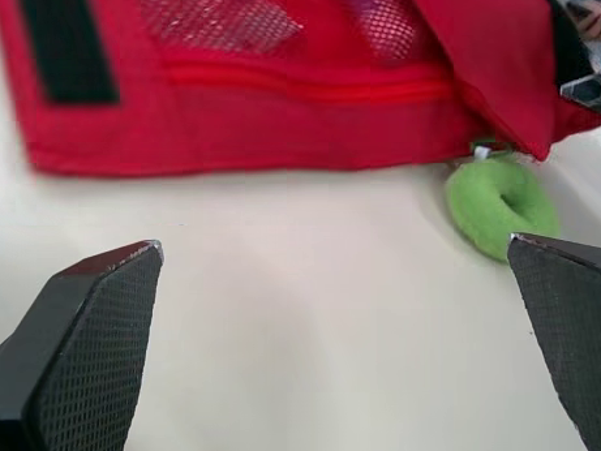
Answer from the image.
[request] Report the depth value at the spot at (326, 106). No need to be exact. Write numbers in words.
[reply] Twenty-two centimetres.
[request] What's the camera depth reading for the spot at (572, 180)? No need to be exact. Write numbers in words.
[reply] Thirty-six centimetres.
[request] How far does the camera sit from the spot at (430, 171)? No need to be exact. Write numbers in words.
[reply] Twenty-six centimetres.
